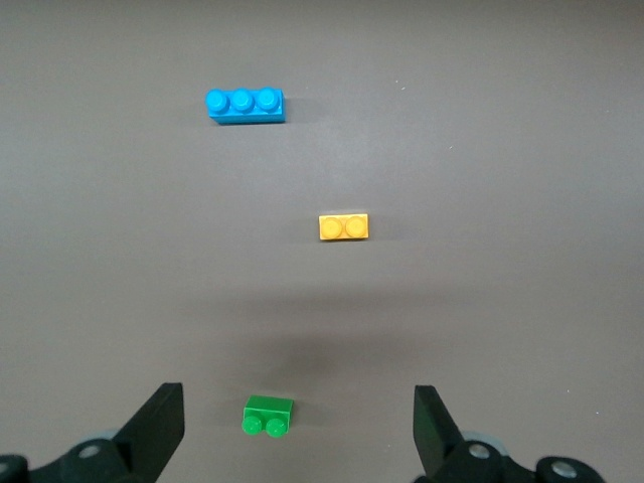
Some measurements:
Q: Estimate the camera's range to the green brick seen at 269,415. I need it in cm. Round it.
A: 53 cm
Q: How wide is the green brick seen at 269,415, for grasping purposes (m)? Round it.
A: 0.07 m
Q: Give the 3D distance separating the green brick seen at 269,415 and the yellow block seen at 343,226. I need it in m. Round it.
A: 0.27 m
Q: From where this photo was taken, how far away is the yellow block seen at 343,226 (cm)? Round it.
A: 50 cm
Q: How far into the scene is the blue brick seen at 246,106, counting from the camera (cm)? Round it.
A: 48 cm
